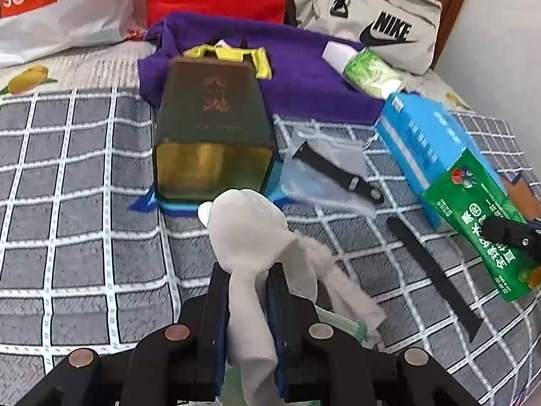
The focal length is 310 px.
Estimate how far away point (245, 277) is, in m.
0.098
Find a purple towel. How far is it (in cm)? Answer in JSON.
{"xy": [292, 68], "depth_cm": 40.6}
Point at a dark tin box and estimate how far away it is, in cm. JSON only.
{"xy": [213, 130], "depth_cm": 19.6}
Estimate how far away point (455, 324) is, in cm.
19.6
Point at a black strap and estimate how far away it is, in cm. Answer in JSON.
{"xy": [326, 169], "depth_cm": 28.0}
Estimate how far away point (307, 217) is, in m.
0.240
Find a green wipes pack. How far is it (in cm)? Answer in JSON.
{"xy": [371, 73], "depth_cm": 36.2}
